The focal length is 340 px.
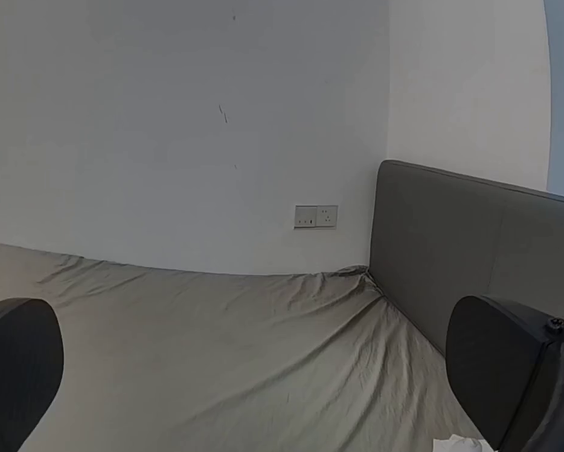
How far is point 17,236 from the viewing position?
1.278 m

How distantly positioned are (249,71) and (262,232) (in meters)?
0.649

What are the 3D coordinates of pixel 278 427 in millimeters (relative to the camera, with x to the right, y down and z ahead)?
(-2, 441, 680)

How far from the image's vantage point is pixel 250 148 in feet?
4.286

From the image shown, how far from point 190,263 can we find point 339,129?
0.823 meters

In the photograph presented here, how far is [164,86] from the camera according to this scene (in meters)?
1.193

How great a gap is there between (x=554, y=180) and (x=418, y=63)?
27.67 inches

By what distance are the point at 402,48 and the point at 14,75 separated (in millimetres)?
1662

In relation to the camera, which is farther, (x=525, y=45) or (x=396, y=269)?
(x=396, y=269)

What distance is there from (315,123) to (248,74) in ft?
1.084

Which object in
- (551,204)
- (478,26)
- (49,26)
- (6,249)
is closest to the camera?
(551,204)

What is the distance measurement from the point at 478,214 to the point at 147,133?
116.2cm

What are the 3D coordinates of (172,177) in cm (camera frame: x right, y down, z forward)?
(-43.1, -17.8, 129.9)

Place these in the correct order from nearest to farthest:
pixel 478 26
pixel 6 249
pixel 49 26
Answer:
1. pixel 478 26
2. pixel 49 26
3. pixel 6 249

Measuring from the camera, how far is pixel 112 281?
1.211 m

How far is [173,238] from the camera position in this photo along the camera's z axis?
1.368 metres

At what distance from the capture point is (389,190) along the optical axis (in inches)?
49.71

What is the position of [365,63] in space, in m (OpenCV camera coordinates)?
(0.356, -0.647, 1.269)

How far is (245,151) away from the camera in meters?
1.307

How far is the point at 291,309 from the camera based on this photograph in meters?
1.190

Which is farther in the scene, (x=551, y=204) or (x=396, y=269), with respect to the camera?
(x=396, y=269)

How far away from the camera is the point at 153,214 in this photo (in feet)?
4.360

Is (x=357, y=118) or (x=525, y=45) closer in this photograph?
(x=525, y=45)
